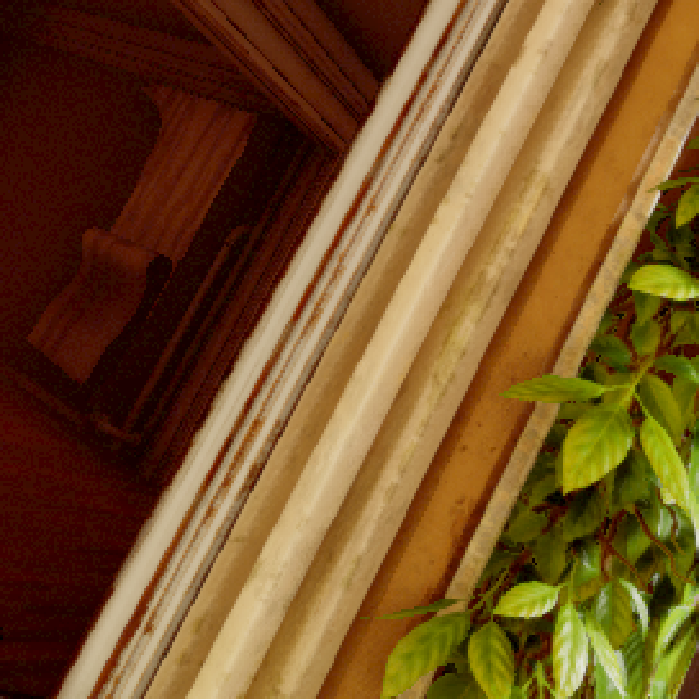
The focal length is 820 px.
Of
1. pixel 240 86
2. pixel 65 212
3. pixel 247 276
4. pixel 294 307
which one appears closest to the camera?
pixel 294 307

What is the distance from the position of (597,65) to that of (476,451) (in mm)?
733

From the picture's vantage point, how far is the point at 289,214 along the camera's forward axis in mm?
7025

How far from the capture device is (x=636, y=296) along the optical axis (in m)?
1.38

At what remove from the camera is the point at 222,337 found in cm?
697

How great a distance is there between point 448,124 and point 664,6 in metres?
0.46

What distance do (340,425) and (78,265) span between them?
754 cm

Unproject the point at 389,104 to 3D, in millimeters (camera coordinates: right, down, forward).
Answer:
(86, -500, 1634)

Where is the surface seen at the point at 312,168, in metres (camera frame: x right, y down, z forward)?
(-0.29, -1.58, 7.06)

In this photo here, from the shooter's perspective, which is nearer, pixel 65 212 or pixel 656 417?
pixel 656 417

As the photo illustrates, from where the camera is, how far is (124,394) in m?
7.60

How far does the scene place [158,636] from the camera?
4.78ft

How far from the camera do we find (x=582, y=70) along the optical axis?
145cm

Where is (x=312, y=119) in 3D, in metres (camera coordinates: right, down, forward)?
(-0.28, -1.88, 6.61)

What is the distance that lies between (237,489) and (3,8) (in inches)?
404

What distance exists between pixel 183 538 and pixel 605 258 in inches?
34.8

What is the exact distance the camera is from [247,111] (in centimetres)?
798

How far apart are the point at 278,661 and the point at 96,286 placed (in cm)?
705

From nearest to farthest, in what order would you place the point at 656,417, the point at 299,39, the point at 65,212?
the point at 656,417, the point at 299,39, the point at 65,212

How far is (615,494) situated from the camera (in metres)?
1.35

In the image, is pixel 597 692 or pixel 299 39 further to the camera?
pixel 299 39

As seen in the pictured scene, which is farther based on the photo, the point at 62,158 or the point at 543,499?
the point at 62,158

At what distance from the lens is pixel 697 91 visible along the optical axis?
140cm
